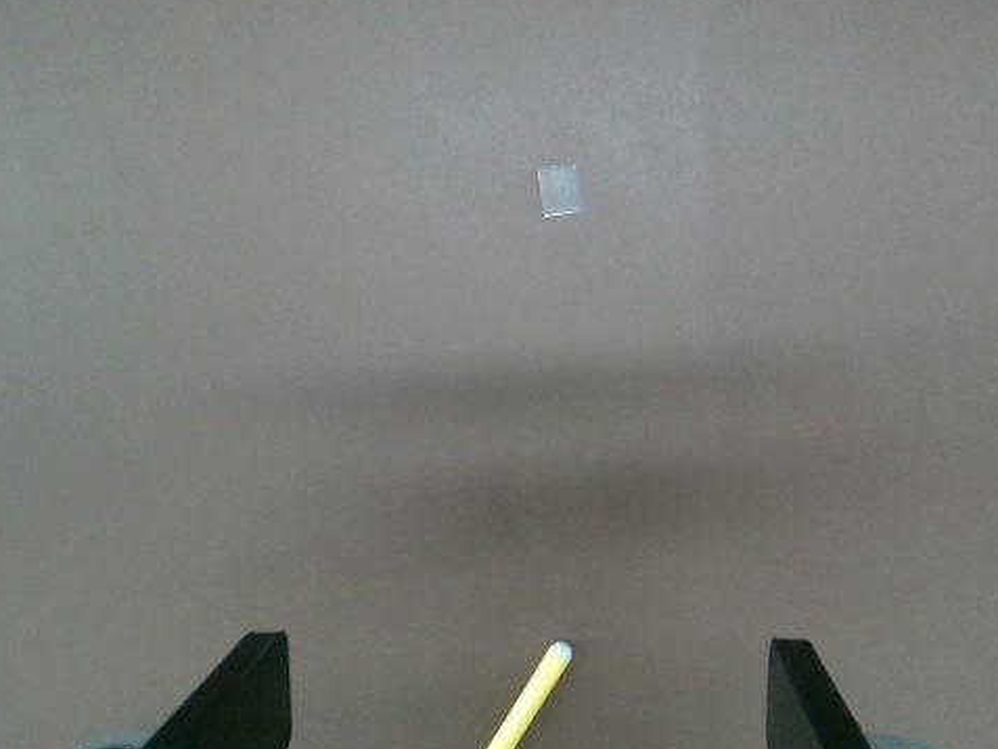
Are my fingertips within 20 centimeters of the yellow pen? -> no
